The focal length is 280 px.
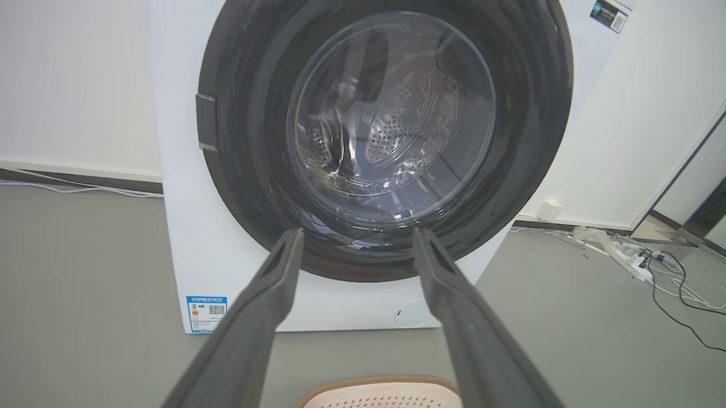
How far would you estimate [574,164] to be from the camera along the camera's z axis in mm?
1107

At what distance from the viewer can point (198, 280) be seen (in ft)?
1.49

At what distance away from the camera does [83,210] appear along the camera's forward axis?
78.1cm

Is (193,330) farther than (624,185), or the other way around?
(624,185)

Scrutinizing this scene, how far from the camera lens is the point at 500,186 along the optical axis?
1.420 ft

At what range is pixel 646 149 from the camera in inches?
44.09

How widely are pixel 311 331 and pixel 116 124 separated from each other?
3.025 feet

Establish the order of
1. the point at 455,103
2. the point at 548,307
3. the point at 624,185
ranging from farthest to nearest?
1. the point at 624,185
2. the point at 548,307
3. the point at 455,103

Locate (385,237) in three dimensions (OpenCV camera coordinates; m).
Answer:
(0.043, 0.067, 0.450)

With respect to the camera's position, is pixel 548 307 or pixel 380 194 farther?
pixel 548 307

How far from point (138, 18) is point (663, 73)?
175.1 cm

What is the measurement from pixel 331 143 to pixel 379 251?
7.33 inches

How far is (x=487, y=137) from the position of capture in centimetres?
41.0

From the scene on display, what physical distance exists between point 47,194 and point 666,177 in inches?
95.94

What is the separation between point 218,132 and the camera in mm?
315

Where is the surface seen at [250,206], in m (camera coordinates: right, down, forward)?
(-0.144, 0.014, 0.369)

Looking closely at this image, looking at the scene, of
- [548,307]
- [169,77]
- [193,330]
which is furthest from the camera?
[548,307]

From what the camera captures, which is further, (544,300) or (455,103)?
(544,300)

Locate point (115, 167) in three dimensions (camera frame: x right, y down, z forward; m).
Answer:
(-0.860, -0.102, 0.962)

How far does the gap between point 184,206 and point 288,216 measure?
145mm

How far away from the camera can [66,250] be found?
0.65m

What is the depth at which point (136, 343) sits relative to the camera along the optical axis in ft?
1.67

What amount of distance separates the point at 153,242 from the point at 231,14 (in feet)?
2.28
